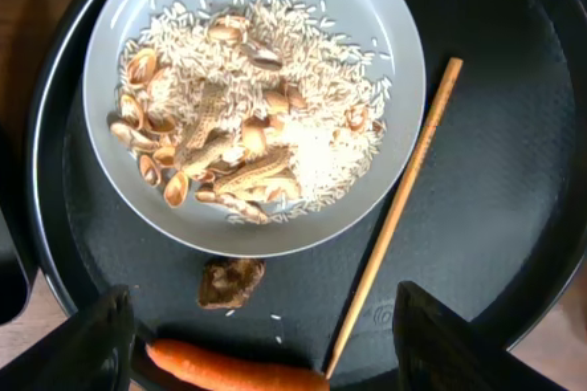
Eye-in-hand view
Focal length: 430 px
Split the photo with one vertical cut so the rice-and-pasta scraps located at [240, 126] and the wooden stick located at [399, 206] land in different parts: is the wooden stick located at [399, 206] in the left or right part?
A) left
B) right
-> B
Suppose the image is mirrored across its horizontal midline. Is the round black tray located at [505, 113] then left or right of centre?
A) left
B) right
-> B
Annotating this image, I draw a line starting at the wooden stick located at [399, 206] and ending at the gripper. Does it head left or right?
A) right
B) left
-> B
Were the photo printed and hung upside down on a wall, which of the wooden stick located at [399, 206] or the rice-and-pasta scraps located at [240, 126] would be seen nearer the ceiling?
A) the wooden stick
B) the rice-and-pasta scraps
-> A
